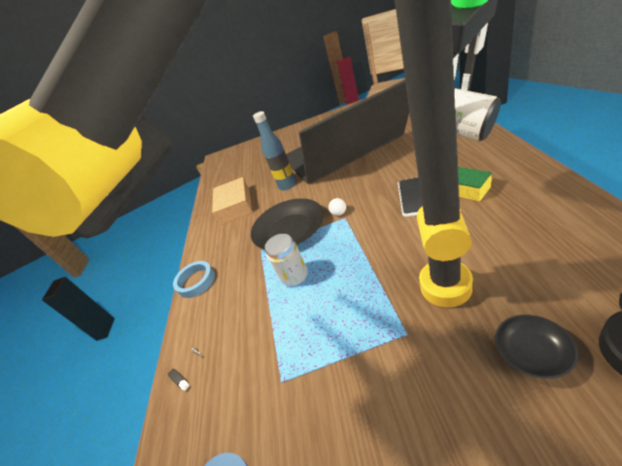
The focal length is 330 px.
How far does the camera sit from the plug at <178, 379>? -> It's roughly 60.7 centimeters from the lens.
The jar at <286, 259> is how far from the camera? -> The camera is 64.9 centimeters from the jar at <286, 259>.
Looking at this photo, what's the depth of the box at <231, 201>? -> Depth: 95.3 centimeters.
How far apart, point to point, are the box at <231, 201> and the jar at <286, 259>? -> 38.1 centimeters
Depth ordering question: the phone at <410, 196> in front of the surface at <438, 264> relative to the camera? -> Nope.
Checking: how far is the surface at <61, 199> from my camera right now? -> The surface at <61, 199> sits about 17.7 centimeters away.
How far off is the surface at <138, 106> from whoever took this picture? -> The surface at <138, 106> sits about 20.1 centimeters away.
Where along the depth axis is the surface at <268, 216>, counting from the camera? -> Somewhere near 89.8 centimeters.
